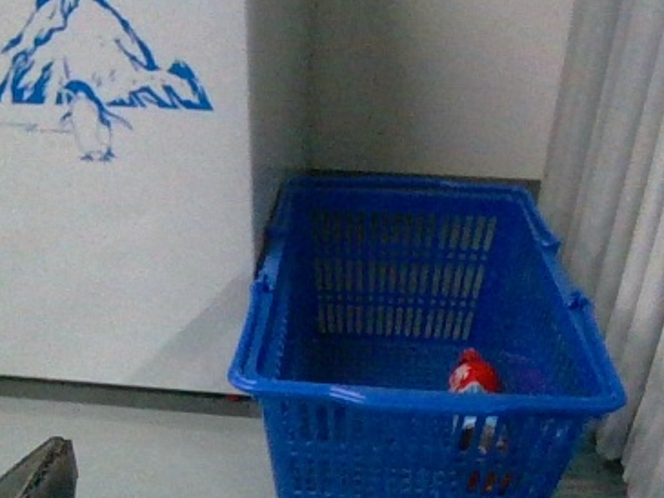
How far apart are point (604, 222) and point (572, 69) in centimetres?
22.4

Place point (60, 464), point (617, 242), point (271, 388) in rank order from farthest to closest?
1. point (617, 242)
2. point (271, 388)
3. point (60, 464)

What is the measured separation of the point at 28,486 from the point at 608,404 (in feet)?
1.847

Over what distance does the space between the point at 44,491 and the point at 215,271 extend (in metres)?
0.680

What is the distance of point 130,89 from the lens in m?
0.674

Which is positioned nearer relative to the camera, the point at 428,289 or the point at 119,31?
the point at 119,31

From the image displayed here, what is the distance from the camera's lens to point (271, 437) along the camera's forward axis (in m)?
0.647

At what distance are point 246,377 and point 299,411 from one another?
58 mm

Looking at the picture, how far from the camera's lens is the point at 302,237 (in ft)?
3.015

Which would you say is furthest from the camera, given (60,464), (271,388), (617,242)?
(617,242)

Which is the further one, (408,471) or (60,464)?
(408,471)

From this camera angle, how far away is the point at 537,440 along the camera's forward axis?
2.050ft

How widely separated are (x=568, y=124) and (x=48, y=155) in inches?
25.48

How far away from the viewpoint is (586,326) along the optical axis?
26.10 inches

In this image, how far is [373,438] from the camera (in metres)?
0.646

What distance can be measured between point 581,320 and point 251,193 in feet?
1.098

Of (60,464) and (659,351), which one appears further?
(659,351)

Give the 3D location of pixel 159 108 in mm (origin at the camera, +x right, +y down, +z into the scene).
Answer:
(-162, -131, 682)

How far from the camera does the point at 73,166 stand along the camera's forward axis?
0.709 metres

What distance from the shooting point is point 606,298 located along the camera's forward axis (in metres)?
0.855

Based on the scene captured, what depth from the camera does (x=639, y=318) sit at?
76.0cm

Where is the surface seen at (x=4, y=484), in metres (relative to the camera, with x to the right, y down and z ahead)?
(-0.039, 0.028, 0.082)

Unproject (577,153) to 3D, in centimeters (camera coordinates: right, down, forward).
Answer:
(31.6, -12.2, 95.6)
